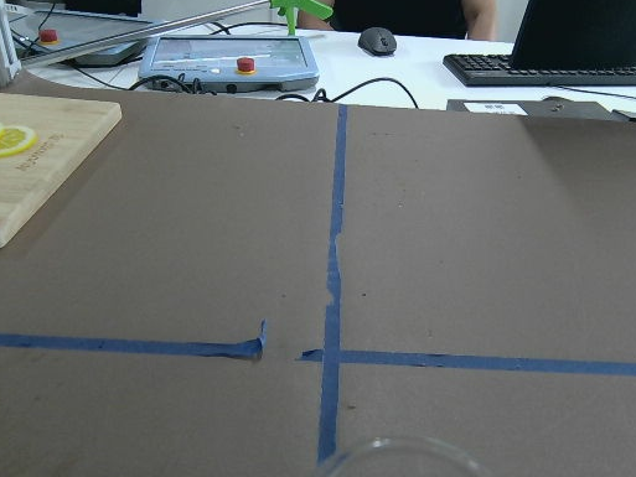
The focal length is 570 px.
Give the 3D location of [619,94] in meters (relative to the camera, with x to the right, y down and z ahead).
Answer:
(0.562, -0.269, 1.038)

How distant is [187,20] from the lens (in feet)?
3.514

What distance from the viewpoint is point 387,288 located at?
0.401 m

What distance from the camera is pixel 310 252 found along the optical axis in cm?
43.2

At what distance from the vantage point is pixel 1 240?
0.419 metres

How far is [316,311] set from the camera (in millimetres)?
379

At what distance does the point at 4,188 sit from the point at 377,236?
0.956ft

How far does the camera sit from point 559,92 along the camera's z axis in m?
1.031

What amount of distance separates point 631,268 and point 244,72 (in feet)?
2.284

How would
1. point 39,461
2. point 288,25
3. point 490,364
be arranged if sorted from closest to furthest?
point 39,461, point 490,364, point 288,25

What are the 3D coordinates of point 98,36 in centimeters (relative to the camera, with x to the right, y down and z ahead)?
(-40.5, -37.4, 107.5)

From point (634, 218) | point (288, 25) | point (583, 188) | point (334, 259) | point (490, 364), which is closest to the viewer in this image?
point (490, 364)

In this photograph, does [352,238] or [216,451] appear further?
[352,238]

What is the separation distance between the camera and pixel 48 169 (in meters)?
0.483

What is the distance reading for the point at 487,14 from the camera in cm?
142.0

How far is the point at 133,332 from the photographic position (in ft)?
1.174

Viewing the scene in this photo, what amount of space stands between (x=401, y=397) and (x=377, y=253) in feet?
0.445

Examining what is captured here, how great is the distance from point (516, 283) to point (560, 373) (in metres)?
0.085

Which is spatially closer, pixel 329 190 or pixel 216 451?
pixel 216 451

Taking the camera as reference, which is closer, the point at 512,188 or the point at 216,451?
the point at 216,451

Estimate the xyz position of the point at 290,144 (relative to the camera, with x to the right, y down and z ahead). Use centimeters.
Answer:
(-2.7, -9.5, 58.1)

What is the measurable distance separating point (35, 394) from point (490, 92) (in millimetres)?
907

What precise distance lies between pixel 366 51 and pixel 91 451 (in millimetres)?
1039
